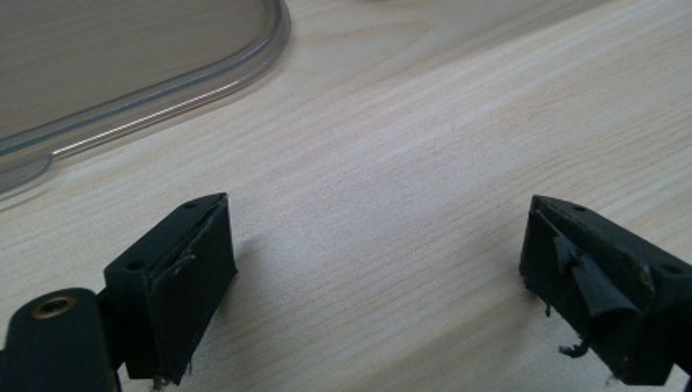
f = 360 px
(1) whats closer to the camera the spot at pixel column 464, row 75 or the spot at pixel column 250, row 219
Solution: The spot at pixel column 250, row 219
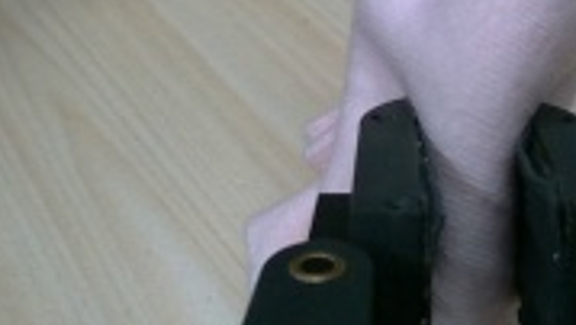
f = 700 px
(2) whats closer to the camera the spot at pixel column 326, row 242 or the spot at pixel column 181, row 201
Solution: The spot at pixel column 326, row 242
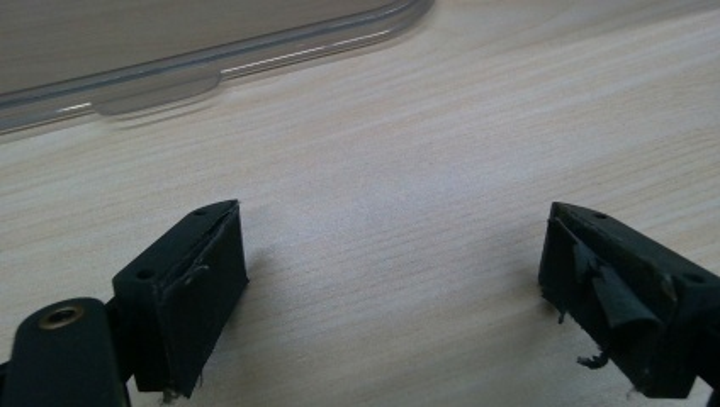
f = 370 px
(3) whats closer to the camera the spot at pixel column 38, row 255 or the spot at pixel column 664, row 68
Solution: The spot at pixel column 38, row 255
